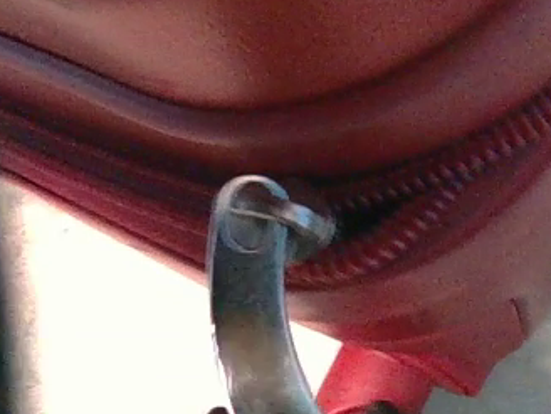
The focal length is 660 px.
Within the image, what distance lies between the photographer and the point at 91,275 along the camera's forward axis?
24.9 centimetres

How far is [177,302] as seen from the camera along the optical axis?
0.756 feet

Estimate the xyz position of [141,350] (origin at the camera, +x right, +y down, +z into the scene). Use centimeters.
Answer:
(-4.6, 4.9, 22.7)

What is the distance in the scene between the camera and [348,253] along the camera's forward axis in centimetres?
9.1

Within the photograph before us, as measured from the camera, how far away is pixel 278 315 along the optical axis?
0.279ft

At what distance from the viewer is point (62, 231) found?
0.26m

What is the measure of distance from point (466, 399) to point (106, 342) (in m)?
0.12

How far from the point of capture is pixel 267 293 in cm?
8.5

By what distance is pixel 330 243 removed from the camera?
9.1cm

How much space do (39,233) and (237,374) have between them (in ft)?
0.66

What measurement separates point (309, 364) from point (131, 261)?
0.08m

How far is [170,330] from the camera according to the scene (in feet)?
0.74

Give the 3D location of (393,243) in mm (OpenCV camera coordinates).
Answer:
(16, 5, 89)

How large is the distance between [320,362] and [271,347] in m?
0.12

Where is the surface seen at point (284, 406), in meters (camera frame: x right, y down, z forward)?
(0.001, 0.026, 0.085)

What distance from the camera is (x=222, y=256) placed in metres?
0.09
